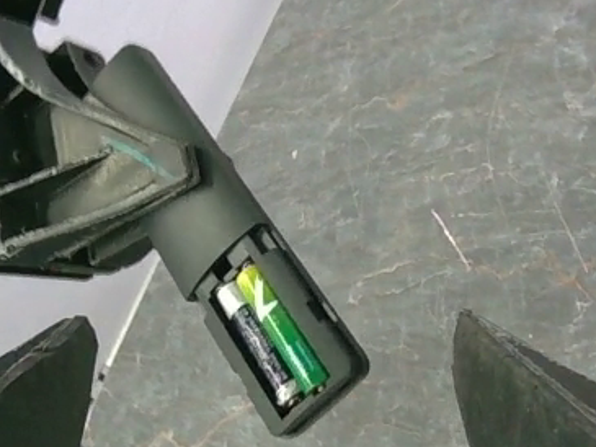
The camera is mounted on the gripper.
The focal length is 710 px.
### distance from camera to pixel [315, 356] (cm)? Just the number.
20.0

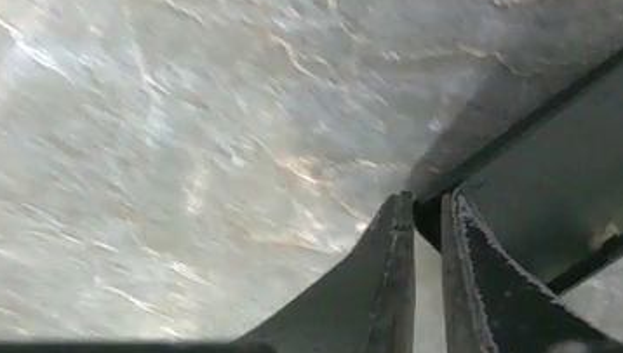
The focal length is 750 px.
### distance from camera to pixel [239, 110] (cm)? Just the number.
15.2

